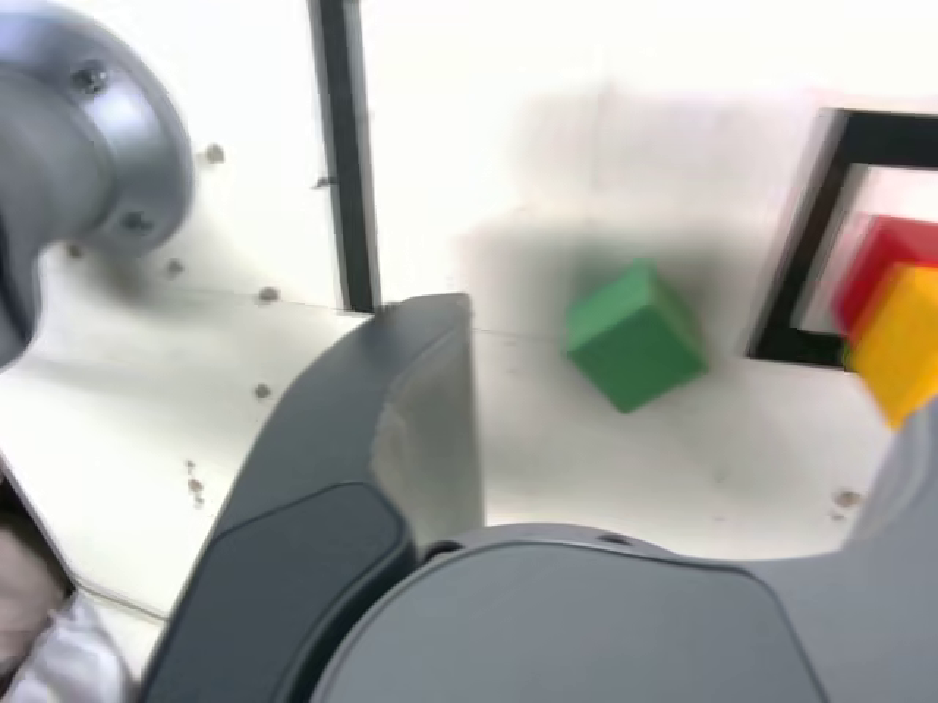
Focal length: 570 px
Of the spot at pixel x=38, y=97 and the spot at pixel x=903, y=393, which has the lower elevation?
the spot at pixel x=38, y=97
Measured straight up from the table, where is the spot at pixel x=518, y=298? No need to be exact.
about 0.00 m
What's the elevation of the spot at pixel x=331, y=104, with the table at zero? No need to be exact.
about 0.00 m
